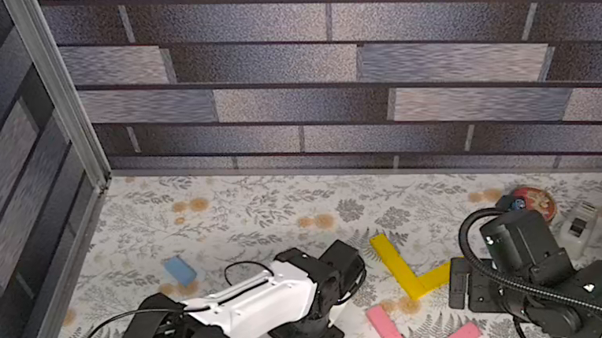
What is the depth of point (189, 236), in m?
1.134
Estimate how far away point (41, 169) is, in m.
1.052
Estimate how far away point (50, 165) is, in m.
1.083
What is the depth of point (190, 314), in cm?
53.9
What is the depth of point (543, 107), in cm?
115.7
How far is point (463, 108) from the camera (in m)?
1.160
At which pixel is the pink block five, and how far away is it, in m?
(383, 324), 1.002 m
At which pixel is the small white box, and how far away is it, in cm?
(575, 228), 108.7 cm
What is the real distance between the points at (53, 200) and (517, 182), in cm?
93.8
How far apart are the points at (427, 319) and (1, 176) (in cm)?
75.0
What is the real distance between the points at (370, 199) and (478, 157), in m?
0.267
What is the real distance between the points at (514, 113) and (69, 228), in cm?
93.7
